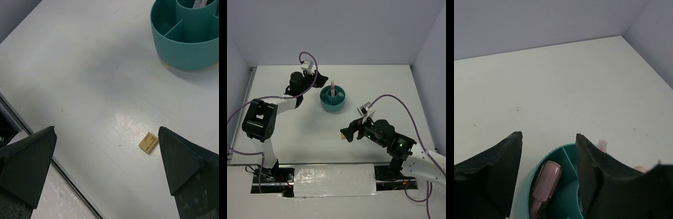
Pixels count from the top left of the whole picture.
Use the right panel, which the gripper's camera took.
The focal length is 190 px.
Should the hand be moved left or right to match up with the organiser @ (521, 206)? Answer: Should be left.
